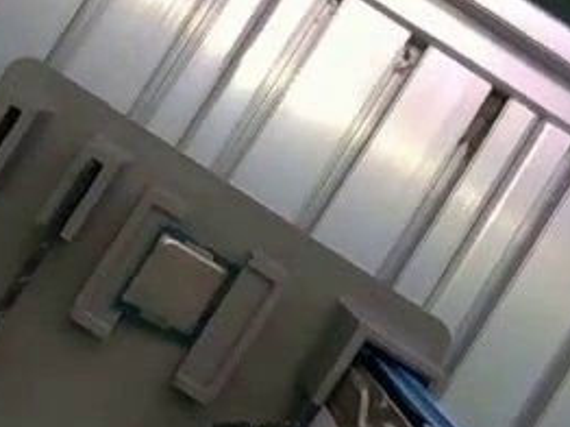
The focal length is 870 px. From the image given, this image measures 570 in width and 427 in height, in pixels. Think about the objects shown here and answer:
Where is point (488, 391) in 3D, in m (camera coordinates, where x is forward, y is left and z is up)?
(0.371, -0.082, -0.071)

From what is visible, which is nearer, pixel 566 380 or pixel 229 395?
pixel 229 395

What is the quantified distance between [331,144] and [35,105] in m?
0.119

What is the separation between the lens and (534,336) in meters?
0.371

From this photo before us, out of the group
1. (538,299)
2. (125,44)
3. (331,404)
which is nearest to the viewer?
(331,404)

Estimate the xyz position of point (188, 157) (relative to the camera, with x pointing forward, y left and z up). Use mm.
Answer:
(340, 38, 22)

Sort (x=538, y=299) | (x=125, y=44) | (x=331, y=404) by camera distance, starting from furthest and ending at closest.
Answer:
(x=538, y=299) > (x=125, y=44) > (x=331, y=404)

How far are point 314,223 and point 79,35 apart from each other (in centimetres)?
12.2

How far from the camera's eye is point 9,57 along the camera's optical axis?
336mm

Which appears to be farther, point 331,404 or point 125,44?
point 125,44

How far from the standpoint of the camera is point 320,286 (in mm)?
350

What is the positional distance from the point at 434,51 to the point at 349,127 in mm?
47

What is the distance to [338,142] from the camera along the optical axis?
1.164ft

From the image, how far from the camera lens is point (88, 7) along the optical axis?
34.0 centimetres

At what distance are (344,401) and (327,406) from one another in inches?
0.60

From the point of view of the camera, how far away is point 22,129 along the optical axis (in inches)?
12.22

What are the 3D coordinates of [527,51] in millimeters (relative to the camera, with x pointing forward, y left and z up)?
(362, -100, 68)

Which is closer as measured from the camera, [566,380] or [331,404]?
[331,404]

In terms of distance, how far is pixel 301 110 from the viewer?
1.154ft

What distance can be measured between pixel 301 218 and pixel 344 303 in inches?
1.50

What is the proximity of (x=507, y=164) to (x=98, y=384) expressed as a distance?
187 millimetres

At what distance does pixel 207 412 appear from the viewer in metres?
0.348

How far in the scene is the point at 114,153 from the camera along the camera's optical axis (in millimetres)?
317
